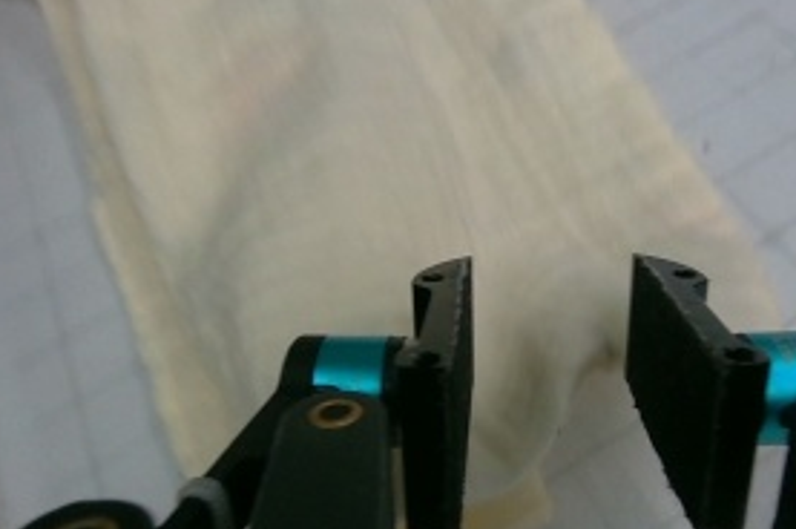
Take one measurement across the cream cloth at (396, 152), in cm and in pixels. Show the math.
Real span ≈ 15.4 cm
Opposite edges: (135, 327), (596, 19)
Apparent span = √((596 − 135)² + (327 − 19)²) = 554 px
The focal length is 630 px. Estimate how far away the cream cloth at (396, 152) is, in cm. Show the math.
Depth = focal length × real span ÷ apparent span = 630 × 15.4 ÷ 554 = 17.5 cm
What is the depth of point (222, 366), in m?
0.15
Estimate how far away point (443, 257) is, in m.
0.16
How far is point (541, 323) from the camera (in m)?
0.14
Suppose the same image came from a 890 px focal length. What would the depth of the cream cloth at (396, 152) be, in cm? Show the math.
Depth = focal length × real span ÷ apparent span = 890 × 15.4 ÷ 554 = 24.7 cm
